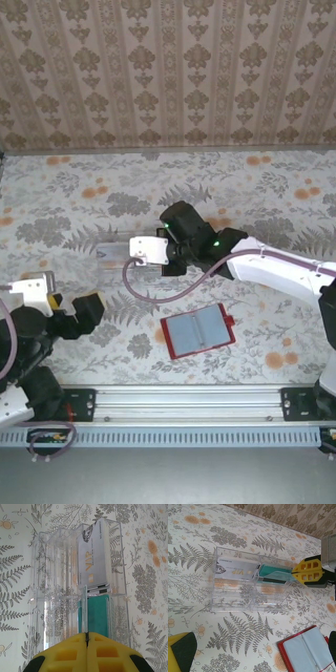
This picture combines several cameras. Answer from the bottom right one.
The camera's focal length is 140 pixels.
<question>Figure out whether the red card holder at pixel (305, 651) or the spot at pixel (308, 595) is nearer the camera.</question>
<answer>The red card holder at pixel (305, 651).</answer>
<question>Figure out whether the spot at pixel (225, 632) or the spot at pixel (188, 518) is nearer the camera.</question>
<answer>The spot at pixel (225, 632).</answer>
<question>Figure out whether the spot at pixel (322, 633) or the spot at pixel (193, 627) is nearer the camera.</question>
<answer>The spot at pixel (193, 627).</answer>
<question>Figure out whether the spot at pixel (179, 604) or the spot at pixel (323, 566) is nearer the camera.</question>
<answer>The spot at pixel (323, 566).</answer>
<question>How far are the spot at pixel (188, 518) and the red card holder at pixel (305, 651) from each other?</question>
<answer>Approximately 519mm.</answer>
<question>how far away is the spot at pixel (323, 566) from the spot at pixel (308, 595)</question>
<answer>Approximately 329mm.</answer>
